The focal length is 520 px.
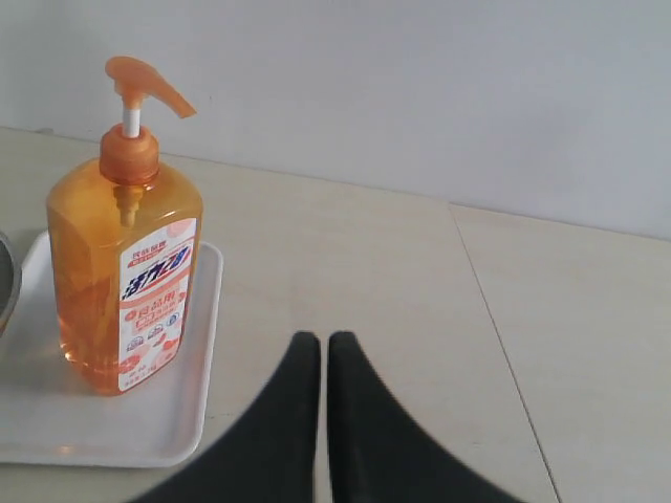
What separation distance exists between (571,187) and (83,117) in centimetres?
72.0

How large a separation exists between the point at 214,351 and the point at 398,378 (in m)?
0.194

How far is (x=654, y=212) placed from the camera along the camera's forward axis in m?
0.859

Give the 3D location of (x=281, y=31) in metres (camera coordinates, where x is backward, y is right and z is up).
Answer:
(-0.623, -0.063, 0.236)

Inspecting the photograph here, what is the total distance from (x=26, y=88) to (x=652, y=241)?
979 millimetres

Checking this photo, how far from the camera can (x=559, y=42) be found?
65.1 cm

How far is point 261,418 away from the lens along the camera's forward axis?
7.9 cm

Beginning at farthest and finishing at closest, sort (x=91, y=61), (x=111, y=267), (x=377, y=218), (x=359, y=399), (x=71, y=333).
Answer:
1. (x=377, y=218)
2. (x=91, y=61)
3. (x=71, y=333)
4. (x=111, y=267)
5. (x=359, y=399)

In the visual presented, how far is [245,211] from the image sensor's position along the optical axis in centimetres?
69.7

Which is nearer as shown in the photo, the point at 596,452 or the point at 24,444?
the point at 24,444

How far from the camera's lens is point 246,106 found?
2.263ft

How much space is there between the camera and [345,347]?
107 millimetres

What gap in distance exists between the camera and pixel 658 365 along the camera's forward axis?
25.81 inches

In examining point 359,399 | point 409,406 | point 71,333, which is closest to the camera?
point 359,399

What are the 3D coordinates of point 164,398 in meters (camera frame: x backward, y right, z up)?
(-0.471, -0.154, -0.154)

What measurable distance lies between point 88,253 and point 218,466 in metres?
0.313

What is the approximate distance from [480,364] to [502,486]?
0.137 meters

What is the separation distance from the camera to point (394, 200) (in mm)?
802

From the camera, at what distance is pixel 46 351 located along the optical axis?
480 mm

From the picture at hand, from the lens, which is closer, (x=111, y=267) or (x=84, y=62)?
(x=111, y=267)

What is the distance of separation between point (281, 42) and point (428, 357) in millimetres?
411

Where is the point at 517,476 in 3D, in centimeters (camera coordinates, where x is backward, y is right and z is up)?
(-49.3, 17.4, -23.4)

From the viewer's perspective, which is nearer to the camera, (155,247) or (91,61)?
(155,247)
